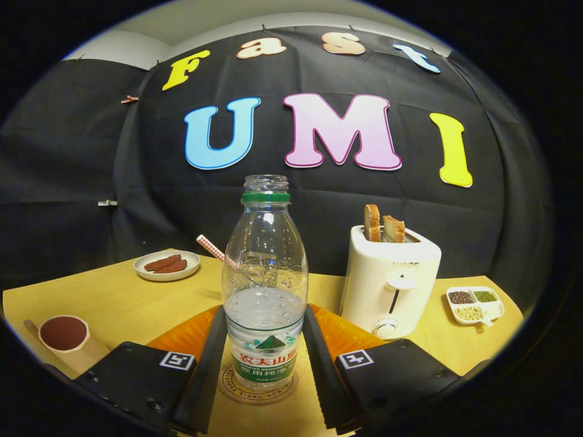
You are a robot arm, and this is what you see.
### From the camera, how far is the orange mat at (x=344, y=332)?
9.8 centimetres

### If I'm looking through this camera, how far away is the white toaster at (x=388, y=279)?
20.5 centimetres

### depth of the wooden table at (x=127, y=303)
26.7 centimetres

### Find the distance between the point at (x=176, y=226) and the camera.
73.2 centimetres

